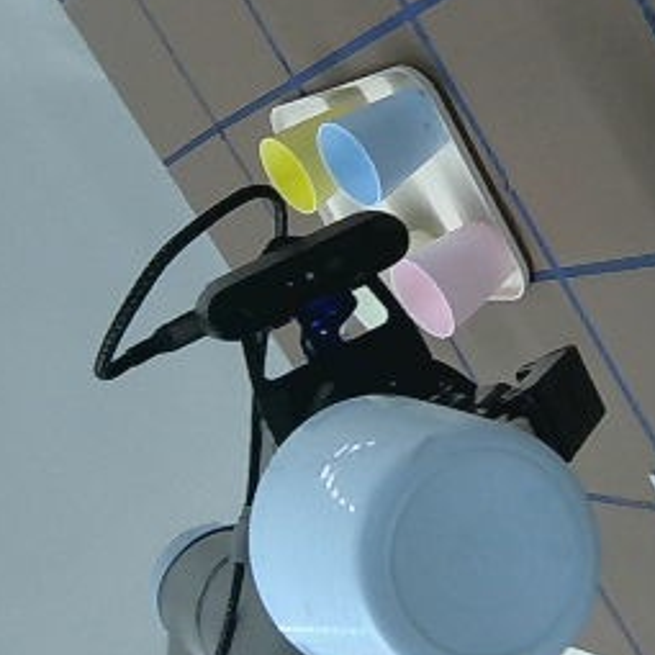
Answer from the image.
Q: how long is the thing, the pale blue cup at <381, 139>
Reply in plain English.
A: It's 0.102 m long.
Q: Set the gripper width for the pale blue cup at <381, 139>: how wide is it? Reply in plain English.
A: I'd put it at 0.065 m.
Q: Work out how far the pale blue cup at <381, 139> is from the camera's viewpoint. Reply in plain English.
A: Approximately 0.926 m.
